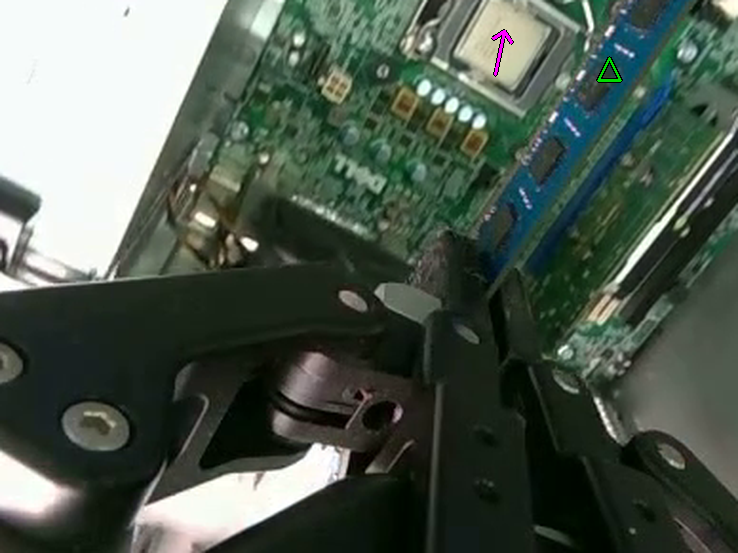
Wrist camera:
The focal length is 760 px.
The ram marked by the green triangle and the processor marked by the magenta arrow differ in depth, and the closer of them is the ram.
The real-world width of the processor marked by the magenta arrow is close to 1.4 in.
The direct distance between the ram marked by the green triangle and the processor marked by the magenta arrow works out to 7.4 in.
